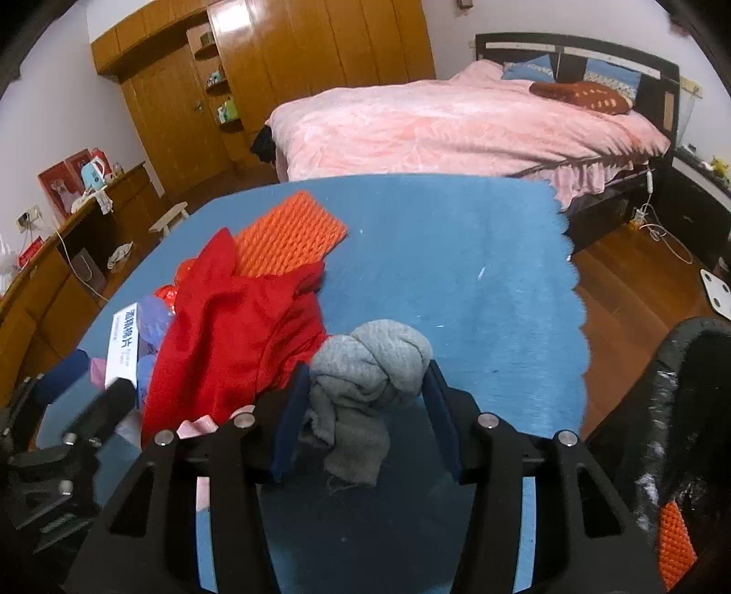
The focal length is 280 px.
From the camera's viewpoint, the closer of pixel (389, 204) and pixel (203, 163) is pixel (389, 204).
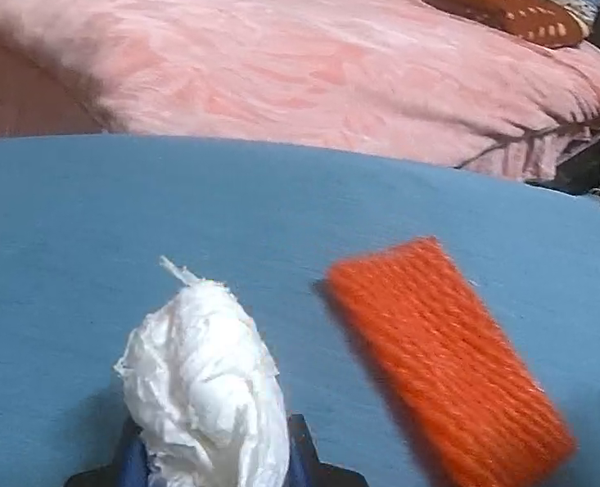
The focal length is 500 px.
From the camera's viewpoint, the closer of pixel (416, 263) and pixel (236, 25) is pixel (416, 263).
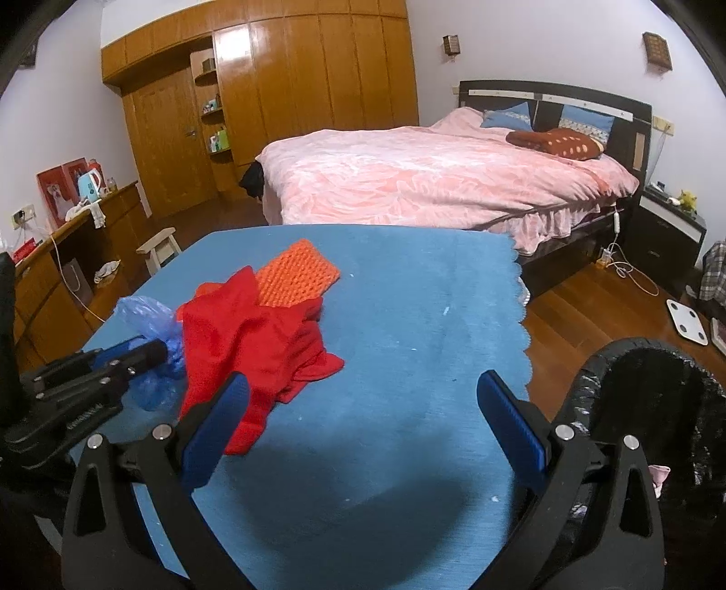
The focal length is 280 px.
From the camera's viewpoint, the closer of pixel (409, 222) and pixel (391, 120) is pixel (409, 222).
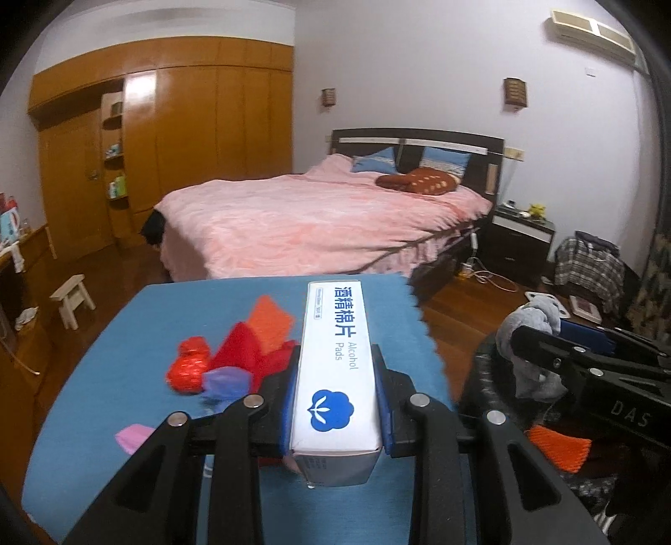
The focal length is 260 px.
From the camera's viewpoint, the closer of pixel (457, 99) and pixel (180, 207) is pixel (180, 207).
